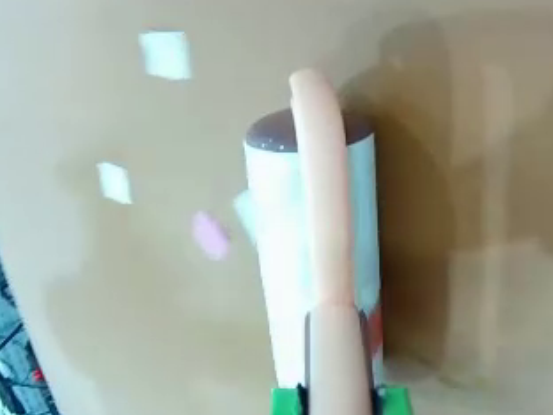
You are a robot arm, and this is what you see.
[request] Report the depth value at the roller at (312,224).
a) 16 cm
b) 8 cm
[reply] a
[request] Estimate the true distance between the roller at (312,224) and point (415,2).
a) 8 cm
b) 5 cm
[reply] a
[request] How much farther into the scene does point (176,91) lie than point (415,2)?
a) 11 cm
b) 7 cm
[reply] a
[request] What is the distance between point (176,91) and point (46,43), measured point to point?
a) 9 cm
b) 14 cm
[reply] b
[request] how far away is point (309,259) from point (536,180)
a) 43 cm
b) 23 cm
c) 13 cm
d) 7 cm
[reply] d
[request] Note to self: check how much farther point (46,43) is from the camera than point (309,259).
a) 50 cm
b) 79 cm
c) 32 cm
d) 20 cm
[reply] d
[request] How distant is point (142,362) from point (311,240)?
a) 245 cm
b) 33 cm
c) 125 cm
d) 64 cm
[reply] b
